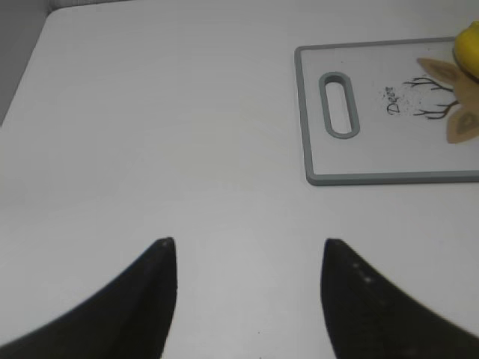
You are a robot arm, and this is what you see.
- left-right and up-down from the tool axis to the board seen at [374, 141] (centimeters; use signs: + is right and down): (14.7, 4.5)
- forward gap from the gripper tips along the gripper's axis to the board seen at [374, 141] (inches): 11.9
